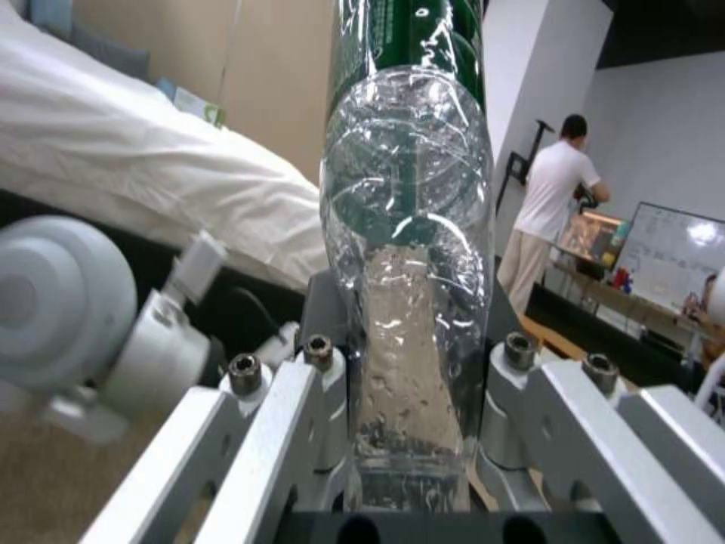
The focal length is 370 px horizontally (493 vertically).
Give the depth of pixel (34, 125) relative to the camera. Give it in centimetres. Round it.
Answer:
Somewhere near 76 cm.
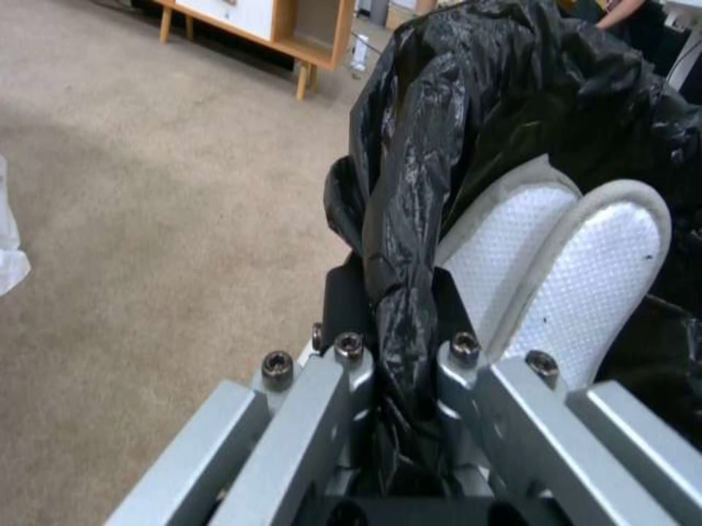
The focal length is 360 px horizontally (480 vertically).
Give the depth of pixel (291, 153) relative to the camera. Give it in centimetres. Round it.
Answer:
Somewhere near 129 cm.
